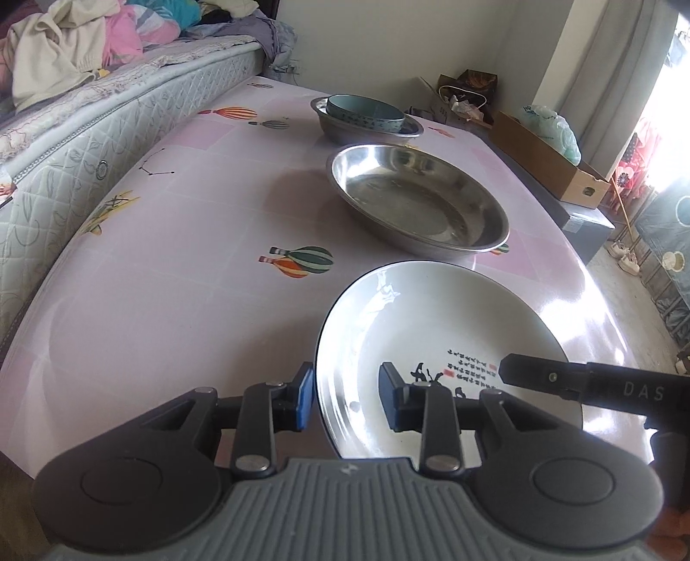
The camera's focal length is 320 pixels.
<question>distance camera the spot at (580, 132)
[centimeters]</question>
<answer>About 109.2 cm from the camera.</answer>
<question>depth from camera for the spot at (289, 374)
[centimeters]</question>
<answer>Roughly 18.6 cm from the viewpoint.</answer>
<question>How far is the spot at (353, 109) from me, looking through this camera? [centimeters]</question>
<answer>The camera is 43.3 cm from the spot at (353, 109).</answer>
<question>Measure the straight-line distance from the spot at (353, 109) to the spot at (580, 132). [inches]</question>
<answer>Best guess: 54.2 in.</answer>
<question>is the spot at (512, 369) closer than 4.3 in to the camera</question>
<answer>no</answer>
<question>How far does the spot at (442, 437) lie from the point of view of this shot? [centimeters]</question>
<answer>The camera is 7.0 cm from the spot at (442, 437).</answer>
